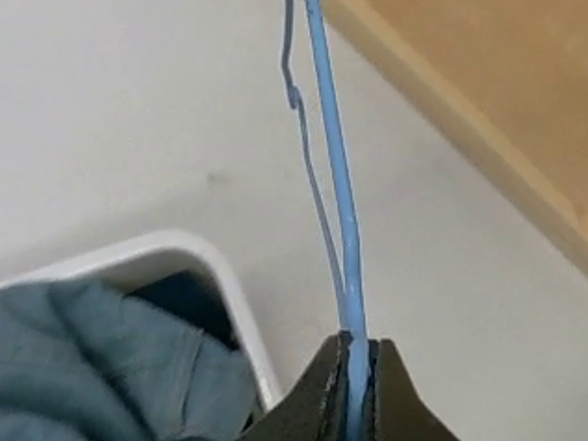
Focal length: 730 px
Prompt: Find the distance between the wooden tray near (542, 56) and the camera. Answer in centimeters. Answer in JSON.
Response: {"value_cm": 64.2}

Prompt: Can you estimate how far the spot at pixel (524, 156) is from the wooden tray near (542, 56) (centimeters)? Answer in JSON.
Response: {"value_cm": 13.0}

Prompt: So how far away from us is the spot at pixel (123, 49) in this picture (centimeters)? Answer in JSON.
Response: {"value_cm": 66.6}

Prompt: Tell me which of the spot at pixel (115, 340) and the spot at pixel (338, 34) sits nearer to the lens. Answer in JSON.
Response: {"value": "spot at pixel (115, 340)"}

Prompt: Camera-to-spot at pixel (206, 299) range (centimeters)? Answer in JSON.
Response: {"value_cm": 46.7}

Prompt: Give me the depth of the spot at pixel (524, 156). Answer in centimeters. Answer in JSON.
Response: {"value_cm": 56.6}

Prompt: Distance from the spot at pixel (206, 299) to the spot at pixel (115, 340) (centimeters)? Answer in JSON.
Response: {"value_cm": 6.2}

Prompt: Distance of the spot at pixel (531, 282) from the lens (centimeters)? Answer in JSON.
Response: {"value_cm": 59.2}

